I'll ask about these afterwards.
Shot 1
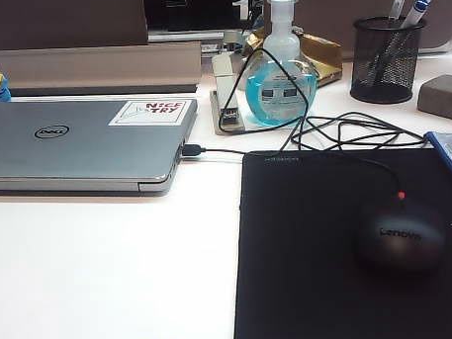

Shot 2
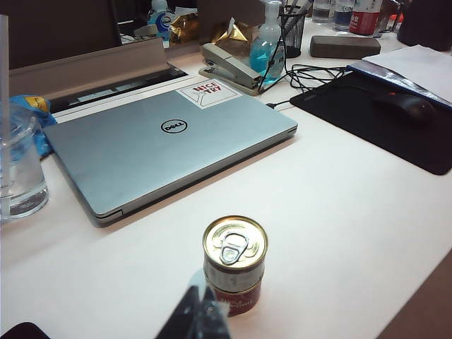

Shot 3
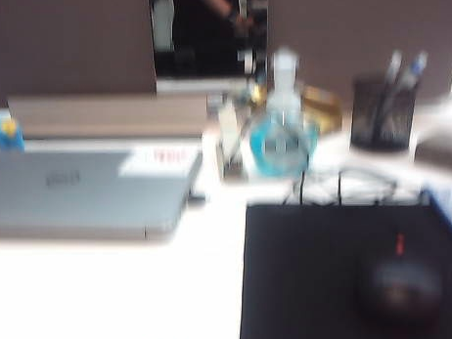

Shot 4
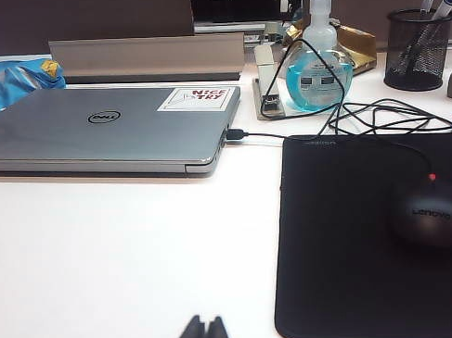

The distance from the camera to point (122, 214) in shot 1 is 41 centimeters.
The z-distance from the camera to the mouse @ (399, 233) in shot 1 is 32 centimeters.
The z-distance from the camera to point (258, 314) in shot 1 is 29 centimeters.
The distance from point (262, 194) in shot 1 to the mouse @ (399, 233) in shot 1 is 14 centimeters.
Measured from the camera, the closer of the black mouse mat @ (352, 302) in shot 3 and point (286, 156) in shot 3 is the black mouse mat @ (352, 302) in shot 3.
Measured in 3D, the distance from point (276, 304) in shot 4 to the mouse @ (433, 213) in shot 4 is 13 centimeters.
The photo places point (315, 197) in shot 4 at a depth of 38 centimeters.
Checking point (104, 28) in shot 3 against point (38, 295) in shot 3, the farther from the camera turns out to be point (104, 28) in shot 3.
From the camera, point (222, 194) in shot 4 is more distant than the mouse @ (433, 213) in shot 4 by 10 centimeters.
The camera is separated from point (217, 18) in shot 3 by 75 centimeters.
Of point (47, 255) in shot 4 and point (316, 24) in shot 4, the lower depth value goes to point (47, 255) in shot 4.
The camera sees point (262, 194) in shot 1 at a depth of 42 centimeters.
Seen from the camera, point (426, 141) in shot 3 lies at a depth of 59 centimeters.
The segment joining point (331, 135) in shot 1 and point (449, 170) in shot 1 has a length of 14 centimeters.
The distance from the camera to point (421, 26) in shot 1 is 58 centimeters.
